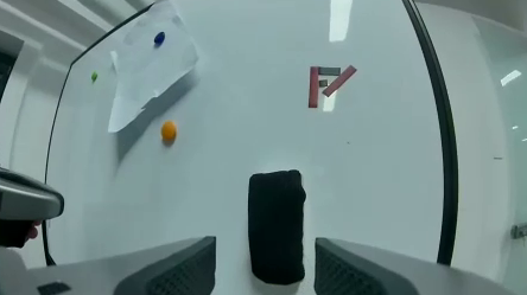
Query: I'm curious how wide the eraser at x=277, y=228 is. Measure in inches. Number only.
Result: 2.1
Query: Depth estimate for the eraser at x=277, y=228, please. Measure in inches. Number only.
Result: 6.3
